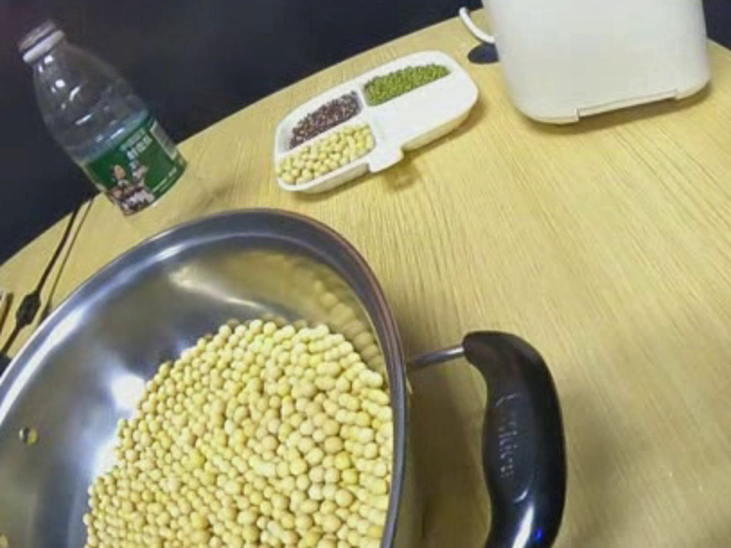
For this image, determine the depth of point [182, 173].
roughly 38.7 centimetres

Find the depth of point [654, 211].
roughly 23.8 centimetres

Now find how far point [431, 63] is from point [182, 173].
roughly 21.7 centimetres

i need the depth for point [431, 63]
roughly 44.0 centimetres

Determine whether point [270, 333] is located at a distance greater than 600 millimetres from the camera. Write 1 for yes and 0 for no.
0

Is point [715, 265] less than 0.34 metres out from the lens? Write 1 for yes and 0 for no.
1

